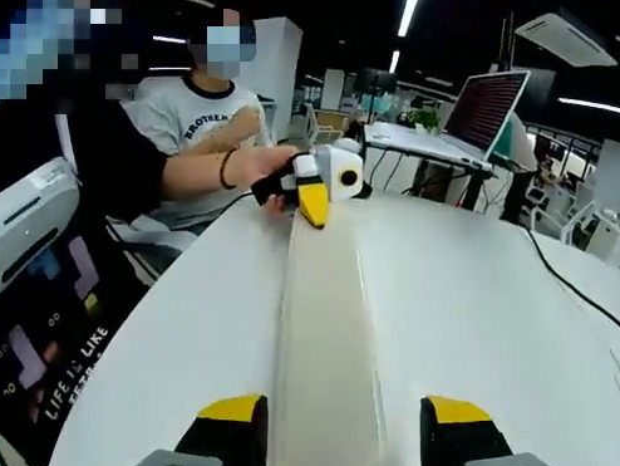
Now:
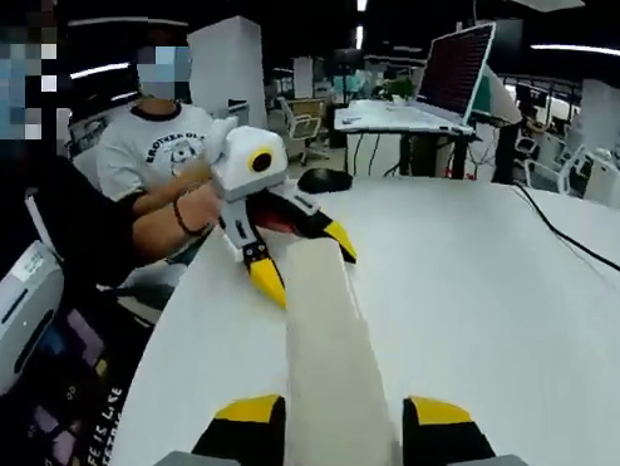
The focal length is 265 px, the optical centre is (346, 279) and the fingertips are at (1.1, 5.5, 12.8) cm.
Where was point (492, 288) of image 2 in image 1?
[492, 310]
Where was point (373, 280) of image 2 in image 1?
[379, 284]
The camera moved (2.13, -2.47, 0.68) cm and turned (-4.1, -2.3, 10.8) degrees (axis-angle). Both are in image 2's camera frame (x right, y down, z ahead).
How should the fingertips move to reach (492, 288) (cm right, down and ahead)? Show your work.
In image 1: (492, 310)
Lens distortion: large, but it has little effect on this depth
Without the rotation = (492, 310) rotated by (4.1, 2.3, -10.8) degrees = (507, 262)
Shift in y = 262 - 288 = -26 px
Pixels from centre = 262 - 279 = -17 px
Depth = (focal length · move down - pixels from centre · move ahead) / shift = (265 · (-2.47) - (-17) · 0.68) / (-26) = (-654.55 - (-11.56)) / (-26) = -642.99 / (-26) = 24.7 cm
Right of the camera ≈ 15.3 cm
Down from the camera ≈ 0.9 cm
Offset = (right, down, depth) - fingertips = (15.3, 0.9, 24.7) - (1.1, 5.5, 12.8) = (14.2, -4.6, 11.9) cm
Is that point where the fingertips would close? no
